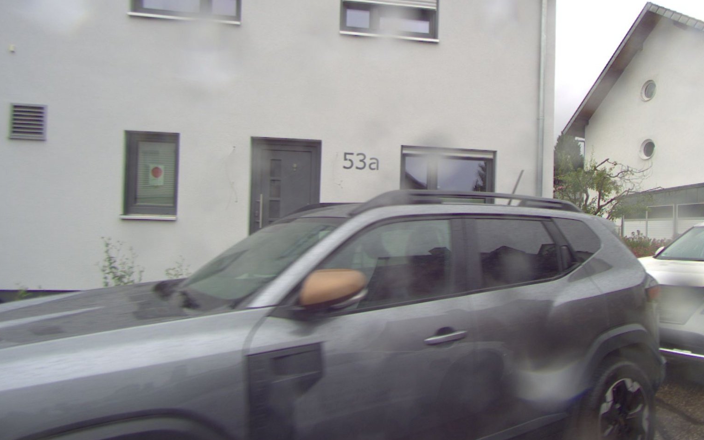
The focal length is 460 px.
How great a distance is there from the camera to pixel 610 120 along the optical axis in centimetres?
2482

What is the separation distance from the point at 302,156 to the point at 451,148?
239cm

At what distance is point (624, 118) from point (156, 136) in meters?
24.7

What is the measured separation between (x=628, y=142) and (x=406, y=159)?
2163 cm

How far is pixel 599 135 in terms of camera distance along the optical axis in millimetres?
25624

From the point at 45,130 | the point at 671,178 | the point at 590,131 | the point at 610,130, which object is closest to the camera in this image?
the point at 45,130

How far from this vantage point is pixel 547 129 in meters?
7.36

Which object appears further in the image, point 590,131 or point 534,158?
point 590,131

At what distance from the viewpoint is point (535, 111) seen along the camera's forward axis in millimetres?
7322

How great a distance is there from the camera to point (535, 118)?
7311 mm

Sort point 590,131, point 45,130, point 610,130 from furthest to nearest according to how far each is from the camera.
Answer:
1. point 590,131
2. point 610,130
3. point 45,130

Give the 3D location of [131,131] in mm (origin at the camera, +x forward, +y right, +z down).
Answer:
(7067, -3252, -1261)

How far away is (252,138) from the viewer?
7.19 meters

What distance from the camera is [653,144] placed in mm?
21823

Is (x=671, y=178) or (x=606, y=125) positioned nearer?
(x=671, y=178)

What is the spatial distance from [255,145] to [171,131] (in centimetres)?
121

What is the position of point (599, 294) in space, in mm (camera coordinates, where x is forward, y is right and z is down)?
(2618, 1480, 426)

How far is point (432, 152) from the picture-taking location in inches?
288

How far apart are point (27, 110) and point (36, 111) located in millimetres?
107

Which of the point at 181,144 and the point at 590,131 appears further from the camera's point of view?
the point at 590,131

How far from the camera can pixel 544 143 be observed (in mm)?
7357

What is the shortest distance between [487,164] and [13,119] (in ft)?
23.2

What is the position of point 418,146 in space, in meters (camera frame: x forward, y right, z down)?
(7.30, 1.08, -1.15)
